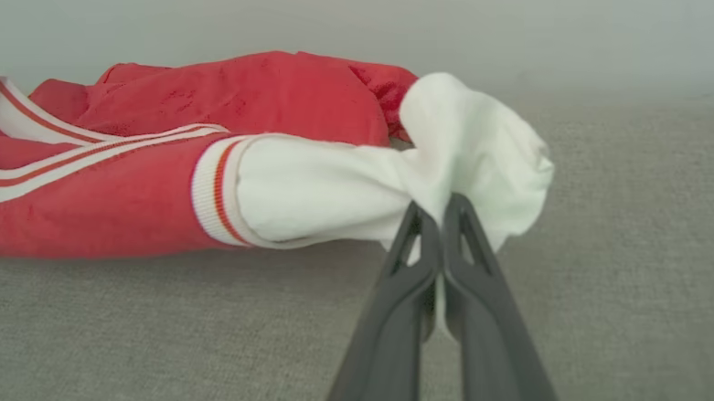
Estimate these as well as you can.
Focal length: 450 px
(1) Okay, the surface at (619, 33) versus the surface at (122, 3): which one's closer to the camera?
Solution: The surface at (619, 33)
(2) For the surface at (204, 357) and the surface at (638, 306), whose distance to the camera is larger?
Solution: The surface at (204, 357)
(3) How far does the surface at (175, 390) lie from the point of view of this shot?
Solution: 19.5 centimeters
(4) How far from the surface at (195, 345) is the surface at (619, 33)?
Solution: 42.3 centimeters
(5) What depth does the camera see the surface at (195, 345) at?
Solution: 20.6 centimeters
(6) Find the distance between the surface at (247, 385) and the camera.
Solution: 18.9 centimeters
